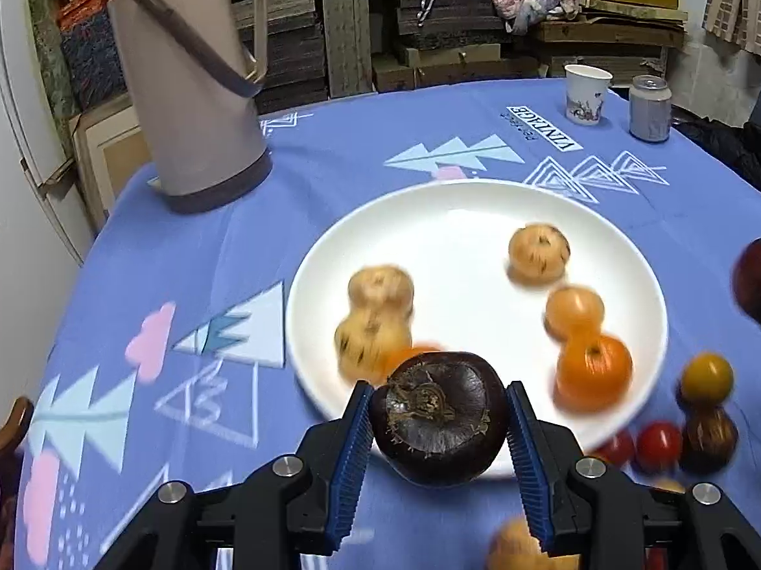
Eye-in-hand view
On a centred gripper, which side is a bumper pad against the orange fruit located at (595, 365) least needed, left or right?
left
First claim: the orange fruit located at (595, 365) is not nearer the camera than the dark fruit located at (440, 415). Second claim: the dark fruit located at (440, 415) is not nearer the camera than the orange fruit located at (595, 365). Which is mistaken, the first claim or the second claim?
the second claim
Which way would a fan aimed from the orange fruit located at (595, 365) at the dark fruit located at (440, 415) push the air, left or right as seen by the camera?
left
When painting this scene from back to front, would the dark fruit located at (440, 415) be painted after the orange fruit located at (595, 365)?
yes
